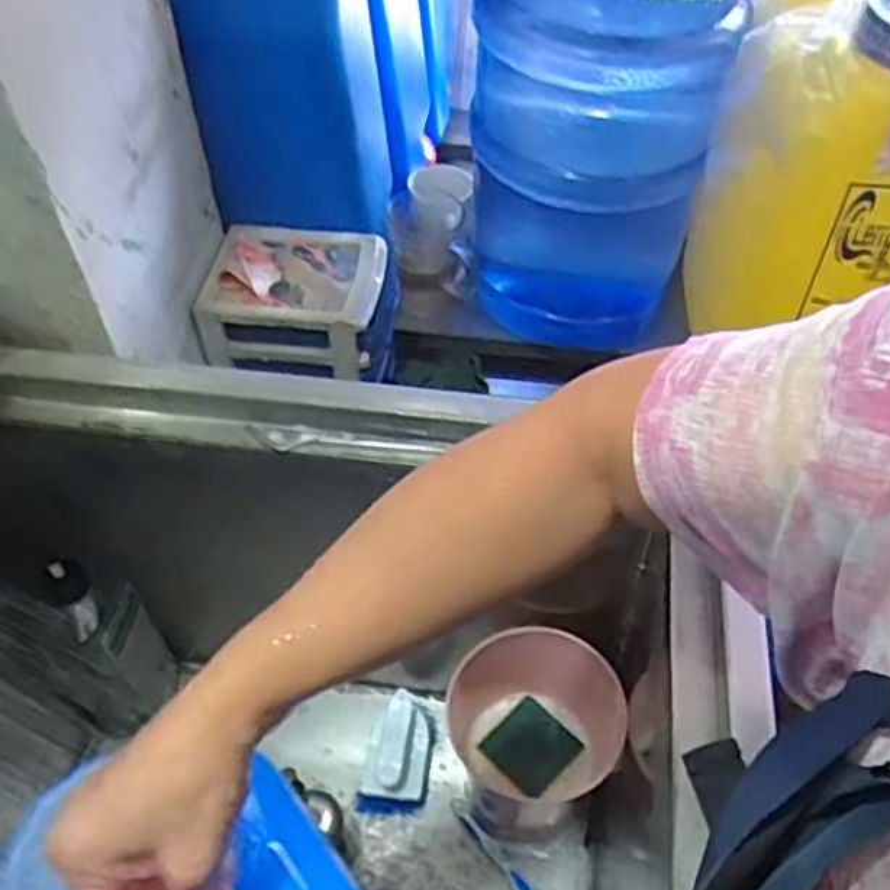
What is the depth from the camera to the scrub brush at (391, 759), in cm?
84.6
